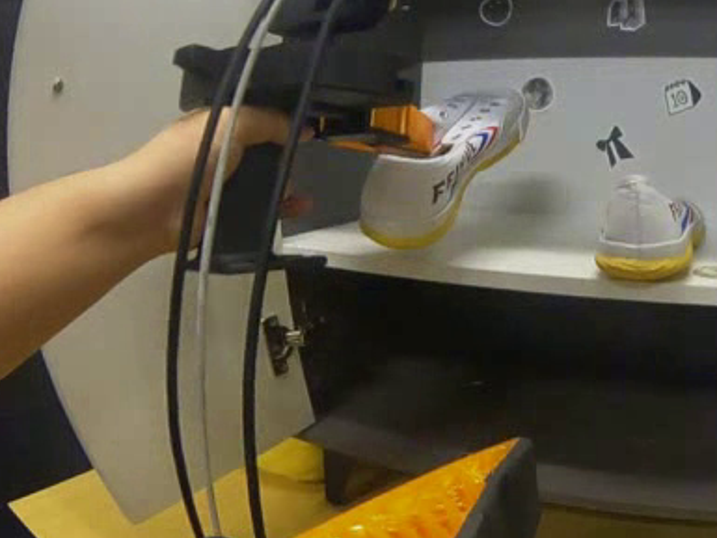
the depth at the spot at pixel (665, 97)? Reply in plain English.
Looks like 538 millimetres.
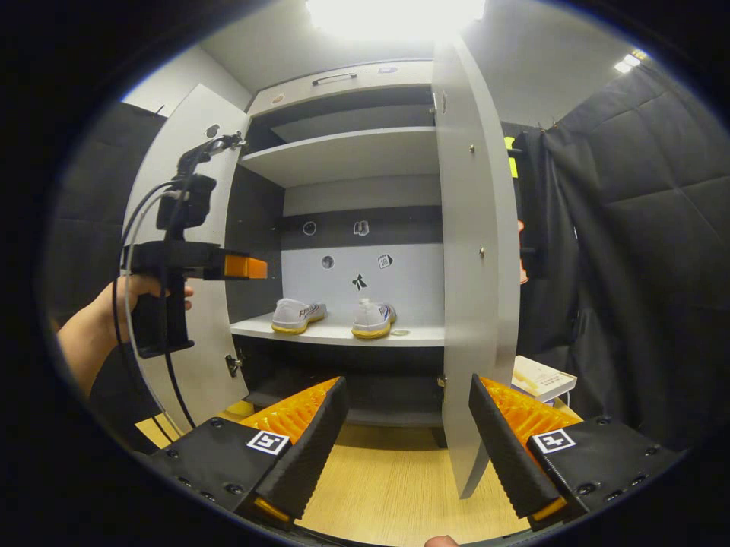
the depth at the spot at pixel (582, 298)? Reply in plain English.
Looks like 713 millimetres.
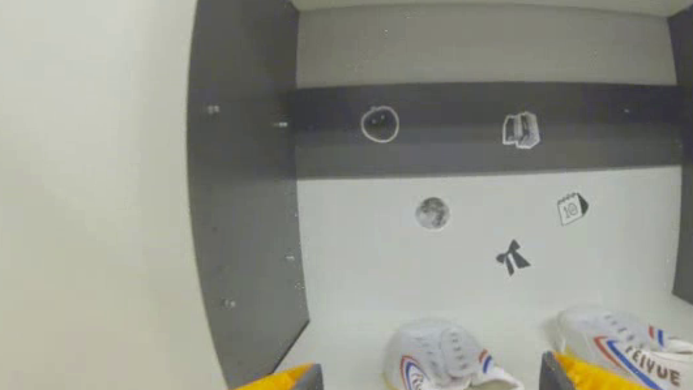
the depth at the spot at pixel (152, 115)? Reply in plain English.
Looks like 215 millimetres.
